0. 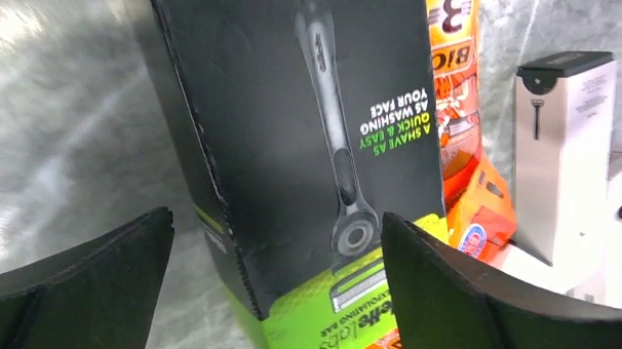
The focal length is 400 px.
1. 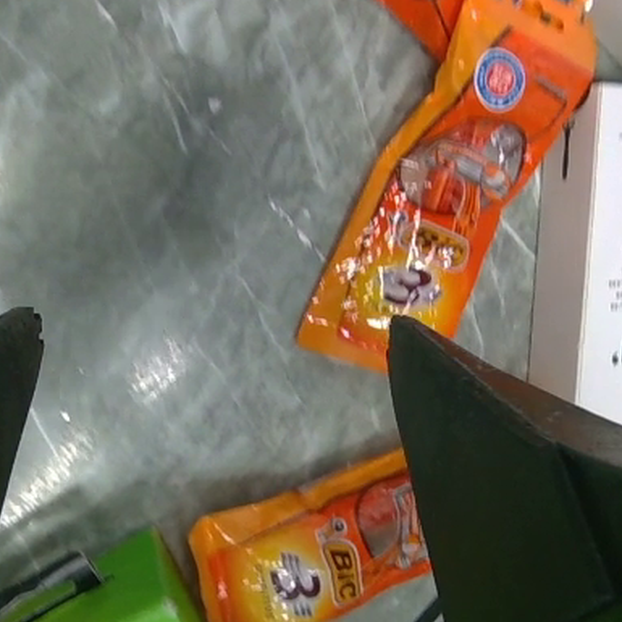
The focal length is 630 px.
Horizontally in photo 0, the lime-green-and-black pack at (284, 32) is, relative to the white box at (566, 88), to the left.
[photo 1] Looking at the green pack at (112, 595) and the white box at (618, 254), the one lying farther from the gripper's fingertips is the white box.
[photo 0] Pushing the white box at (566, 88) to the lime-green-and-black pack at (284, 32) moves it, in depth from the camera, closer
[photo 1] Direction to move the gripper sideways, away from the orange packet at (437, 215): left.
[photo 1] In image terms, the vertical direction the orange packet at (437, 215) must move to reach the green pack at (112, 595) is down.
